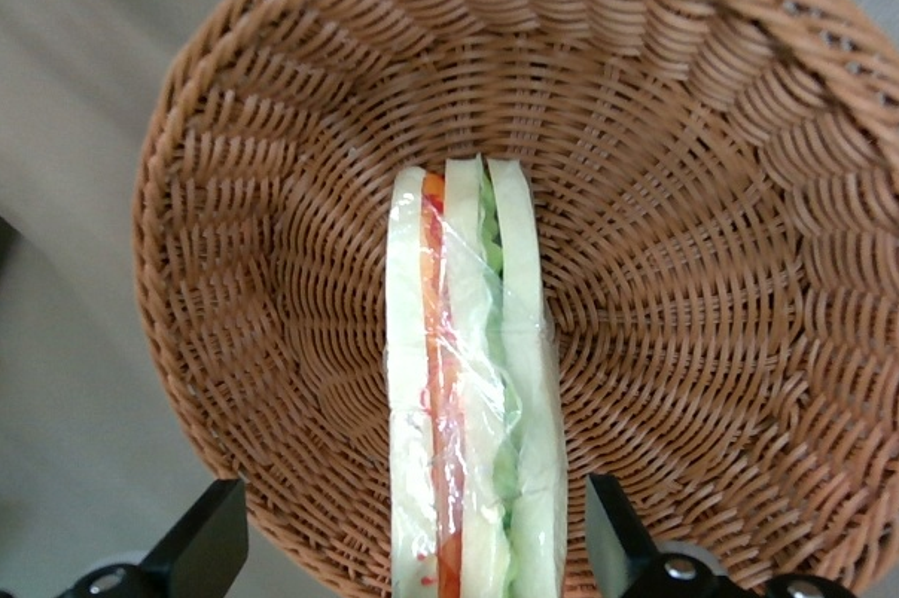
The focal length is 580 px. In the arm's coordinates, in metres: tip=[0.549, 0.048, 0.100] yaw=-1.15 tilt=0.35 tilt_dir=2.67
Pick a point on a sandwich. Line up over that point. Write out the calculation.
Sandwich: at (474, 415)
Spot straight below the gripper: (419, 444)
Gap right in the image ~ 0.014 m
Gap up in the image ~ 0.008 m
Image right, in the arm's axes = (cos(yaw), sin(yaw)) = (cos(-1.15), sin(-1.15)) = (0.408, -0.913)
Image up, in the arm's axes = (-sin(yaw), cos(yaw)) = (0.913, 0.408)
Move = gap right * image right + gap up * image up = 0.014 * (0.408, -0.913) + 0.008 * (0.913, 0.408) = (0.013, -0.010) m
Goal = tip + move = (0.549, 0.048) + (0.013, -0.010) = (0.562, 0.038) m
Length of the move = sqrt(0.013**2 + (-0.010)**2) = 0.016 m
Lined up before the move (within 0.02 m)? 0.016 < 0.02, so yes
